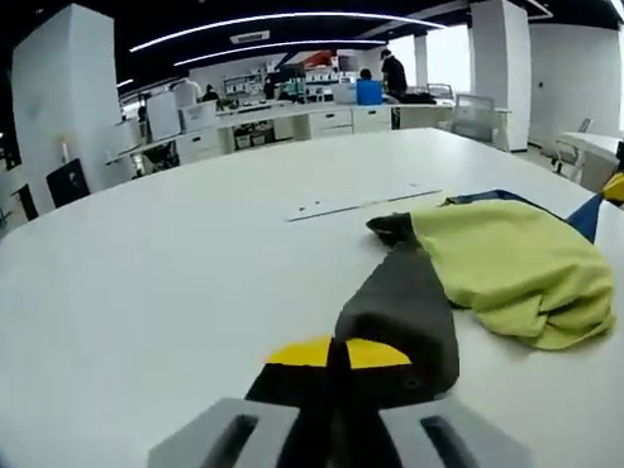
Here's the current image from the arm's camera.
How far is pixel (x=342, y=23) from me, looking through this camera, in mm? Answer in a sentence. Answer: In this image, the depth of pixel (x=342, y=23) is roughly 4947 millimeters.
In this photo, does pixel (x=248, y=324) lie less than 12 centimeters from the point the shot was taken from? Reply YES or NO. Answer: NO
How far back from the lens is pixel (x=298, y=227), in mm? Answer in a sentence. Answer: The range from the camera to pixel (x=298, y=227) is 406 millimeters.
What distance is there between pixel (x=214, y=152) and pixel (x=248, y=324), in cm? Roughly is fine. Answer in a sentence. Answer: The distance from pixel (x=214, y=152) to pixel (x=248, y=324) is 207 centimeters.
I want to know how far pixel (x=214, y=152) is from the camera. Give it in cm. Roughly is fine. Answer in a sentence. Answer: The depth of pixel (x=214, y=152) is 203 centimeters.
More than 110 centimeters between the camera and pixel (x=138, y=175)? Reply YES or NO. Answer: YES
